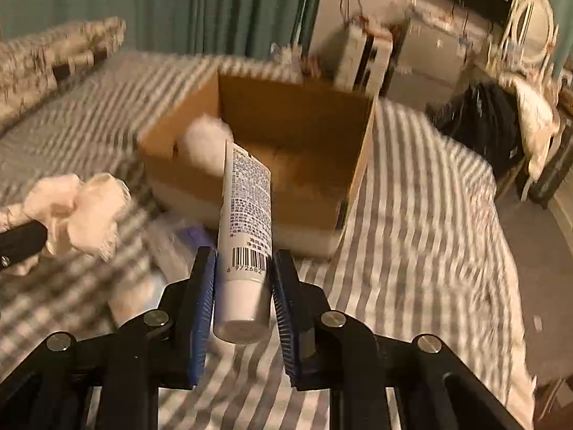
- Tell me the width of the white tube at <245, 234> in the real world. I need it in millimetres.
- ~20mm
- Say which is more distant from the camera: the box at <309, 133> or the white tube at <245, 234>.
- The box
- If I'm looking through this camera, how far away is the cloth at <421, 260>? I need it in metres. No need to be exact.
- ~0.28m
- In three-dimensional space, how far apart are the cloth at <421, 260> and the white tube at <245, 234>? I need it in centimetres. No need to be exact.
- ~25cm
